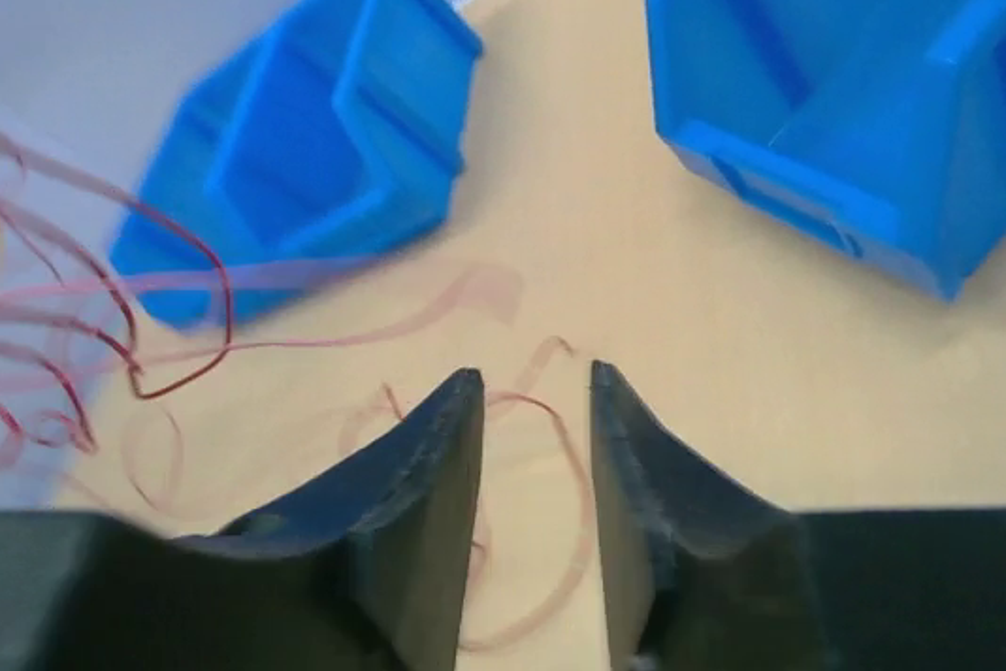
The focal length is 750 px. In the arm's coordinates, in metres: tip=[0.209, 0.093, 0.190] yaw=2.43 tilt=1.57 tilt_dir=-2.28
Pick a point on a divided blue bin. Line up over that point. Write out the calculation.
Divided blue bin: at (899, 27)
Where the gripper would land: (849, 599)
Offset right in the picture ~ 0.095 m
Offset up in the picture ~ 0.255 m
Picture right, in the arm's axes = (cos(yaw), sin(yaw)) = (cos(2.43), sin(2.43)) = (-0.757, 0.653)
Picture up, in the arm's axes = (-sin(yaw), cos(yaw)) = (-0.653, -0.757)
Move = offset right * picture right + offset up * picture up = 0.095 * (-0.757, 0.653) + 0.255 * (-0.653, -0.757) = (-0.238, -0.131) m
Goal = tip + move = (0.209, 0.093) + (-0.238, -0.131) = (-0.029, -0.038) m
Distance to move = sqrt((-0.238)**2 + (-0.131)**2) = 0.272 m
Lined up to begin with (within 0.02 m)? 0.272 >= 0.02, so no
